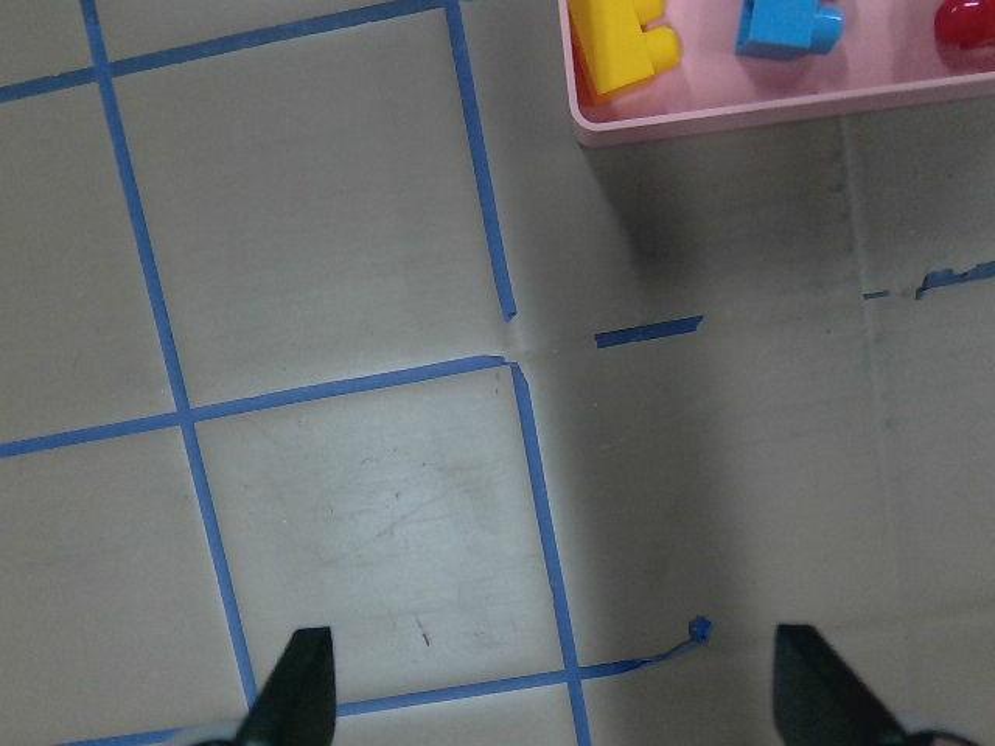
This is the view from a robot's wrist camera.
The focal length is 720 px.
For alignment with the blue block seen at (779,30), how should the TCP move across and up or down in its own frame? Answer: right: 151 mm, up: 232 mm
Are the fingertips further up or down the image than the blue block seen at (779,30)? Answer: down
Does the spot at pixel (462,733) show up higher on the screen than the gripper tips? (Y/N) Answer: N
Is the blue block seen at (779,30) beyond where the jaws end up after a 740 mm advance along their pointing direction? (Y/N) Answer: N
